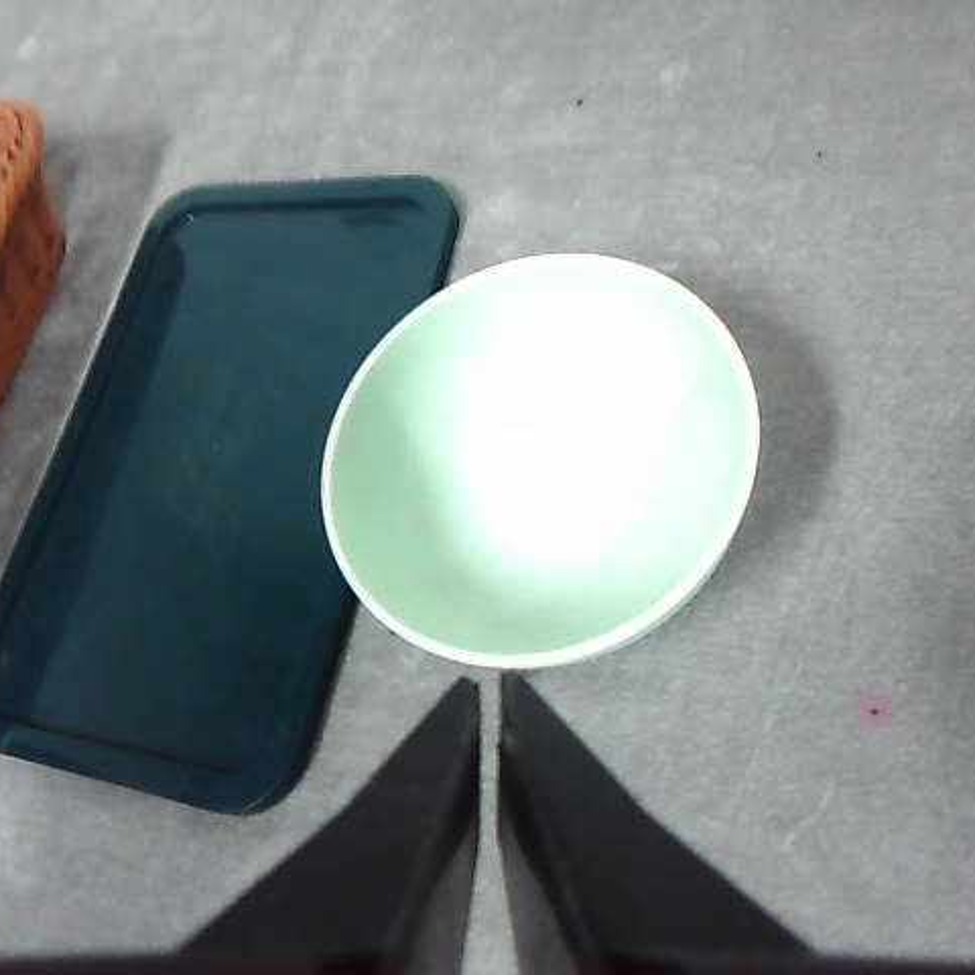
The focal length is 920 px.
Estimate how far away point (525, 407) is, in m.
0.350
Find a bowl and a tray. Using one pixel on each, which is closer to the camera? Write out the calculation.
Bowl: pixel (541, 458), depth ~ 34.1 cm
Tray: pixel (208, 478), depth ~ 37.9 cm
Depths: 34.1 < 37.9
Closer: bowl
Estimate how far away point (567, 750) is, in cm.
10.1
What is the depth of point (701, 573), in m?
0.250
